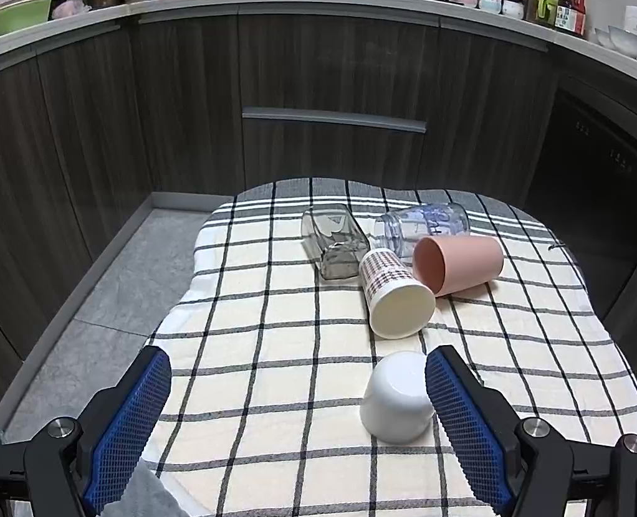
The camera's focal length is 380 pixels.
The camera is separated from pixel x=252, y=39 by 1.006 m.
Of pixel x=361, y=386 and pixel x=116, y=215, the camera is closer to pixel x=361, y=386.
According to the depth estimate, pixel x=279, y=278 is 0.475 m from the camera.
